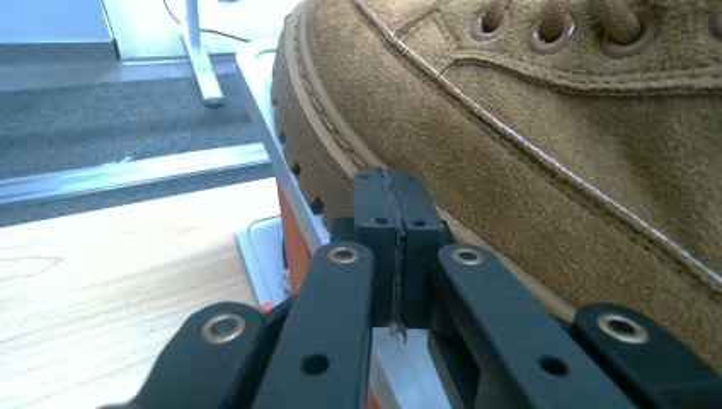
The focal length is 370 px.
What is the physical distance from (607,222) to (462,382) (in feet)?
0.186

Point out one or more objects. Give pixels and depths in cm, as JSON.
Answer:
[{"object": "boot", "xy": [552, 128], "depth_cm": 10.3}]

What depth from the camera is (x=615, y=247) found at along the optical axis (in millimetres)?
91

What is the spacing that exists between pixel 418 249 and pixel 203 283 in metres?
0.243

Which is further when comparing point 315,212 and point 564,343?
point 315,212

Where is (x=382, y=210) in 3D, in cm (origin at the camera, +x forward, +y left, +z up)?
(9.0, -0.5, -0.1)

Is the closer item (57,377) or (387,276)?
(387,276)

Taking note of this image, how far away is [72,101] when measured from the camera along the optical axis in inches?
45.10

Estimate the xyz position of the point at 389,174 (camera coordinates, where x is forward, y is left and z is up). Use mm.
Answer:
(111, -9, 9)

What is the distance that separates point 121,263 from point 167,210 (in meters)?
0.056

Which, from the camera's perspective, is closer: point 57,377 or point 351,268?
point 351,268

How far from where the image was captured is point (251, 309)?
2.52 inches

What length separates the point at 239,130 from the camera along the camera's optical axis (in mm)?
1263

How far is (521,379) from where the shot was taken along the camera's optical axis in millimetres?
48

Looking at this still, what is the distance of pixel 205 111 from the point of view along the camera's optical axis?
1271 mm

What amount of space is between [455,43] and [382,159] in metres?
0.046

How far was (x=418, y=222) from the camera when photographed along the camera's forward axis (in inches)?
3.42

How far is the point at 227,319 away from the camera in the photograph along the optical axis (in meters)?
0.062
